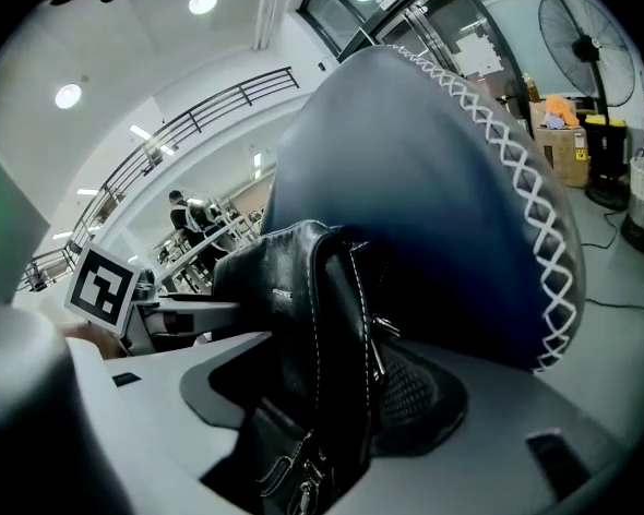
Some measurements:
**how far away is the surface at 281,194 from the camera in this shot
1. 0.17 m
2. 0.29 m**
2

**Give me the depth of the surface at 288,194.
1. 0.27 m
2. 0.44 m**
1

**What's the z-distance of the surface at 217,134 from the camera?
1. 2.46 m
2. 1.67 m**
1

**How far off is the surface at 207,123 from whoever took this picture?
1. 1.73 m
2. 1.21 m
3. 0.84 m
4. 2.48 m**
4

